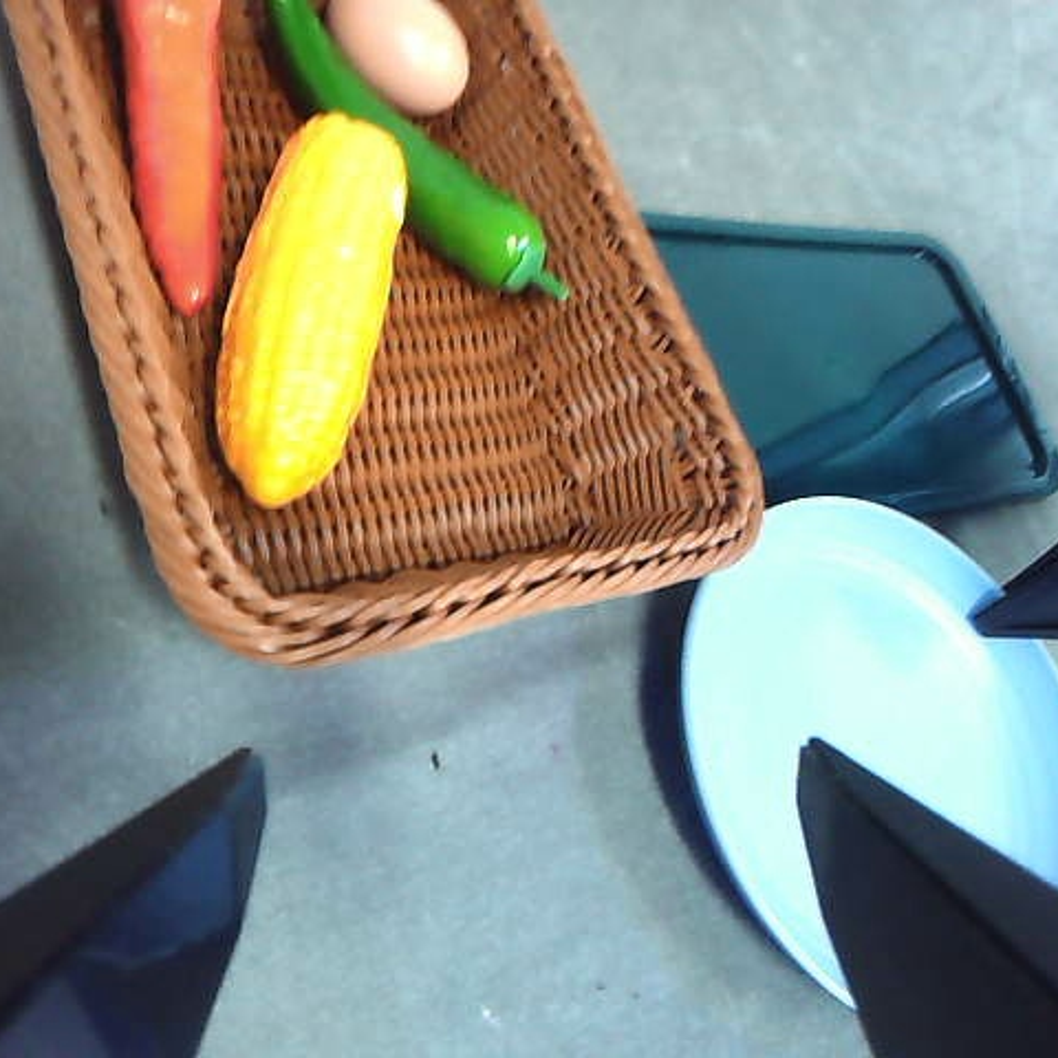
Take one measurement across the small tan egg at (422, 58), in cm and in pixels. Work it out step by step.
Actual span ≈ 4.6 cm
Endpoints: (353, 58), (468, 58)
Span in pixels = 468 - 353 = 115 px
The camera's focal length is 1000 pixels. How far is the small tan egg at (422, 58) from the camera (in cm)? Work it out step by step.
Depth = focal length × actual span / span in pixels = 1000 × 4.6 / 115 = 40.0 cm
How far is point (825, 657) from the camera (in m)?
0.404
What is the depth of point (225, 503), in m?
0.308
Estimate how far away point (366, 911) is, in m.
0.286
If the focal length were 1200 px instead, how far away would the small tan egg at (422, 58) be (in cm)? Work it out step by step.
Depth = focal length × actual span / span in pixels = 1200 × 4.6 / 115 = 48.0 cm
